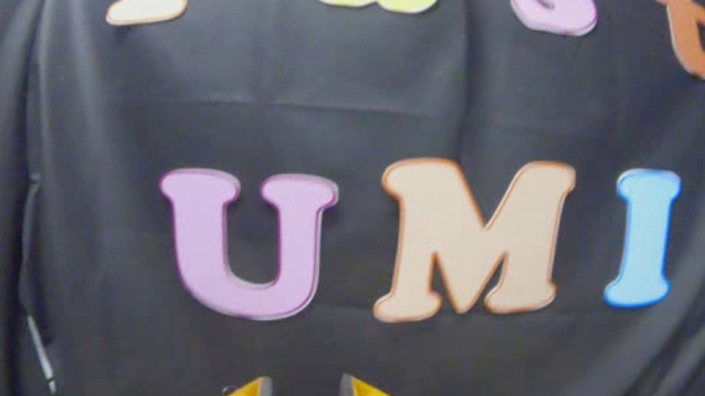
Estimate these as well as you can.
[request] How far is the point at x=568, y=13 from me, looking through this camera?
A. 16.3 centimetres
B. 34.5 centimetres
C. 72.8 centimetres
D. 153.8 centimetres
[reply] C. 72.8 centimetres
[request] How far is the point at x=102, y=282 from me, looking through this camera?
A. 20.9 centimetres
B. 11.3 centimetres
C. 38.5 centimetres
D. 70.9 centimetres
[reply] D. 70.9 centimetres
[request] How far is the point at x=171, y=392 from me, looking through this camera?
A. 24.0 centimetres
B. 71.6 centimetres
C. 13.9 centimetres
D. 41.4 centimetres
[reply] B. 71.6 centimetres
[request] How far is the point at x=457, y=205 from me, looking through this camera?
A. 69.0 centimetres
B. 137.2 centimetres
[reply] A. 69.0 centimetres
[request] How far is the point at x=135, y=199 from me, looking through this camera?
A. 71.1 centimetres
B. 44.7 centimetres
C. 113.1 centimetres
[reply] A. 71.1 centimetres
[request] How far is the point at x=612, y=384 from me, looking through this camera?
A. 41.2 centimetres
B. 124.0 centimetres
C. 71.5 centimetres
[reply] C. 71.5 centimetres
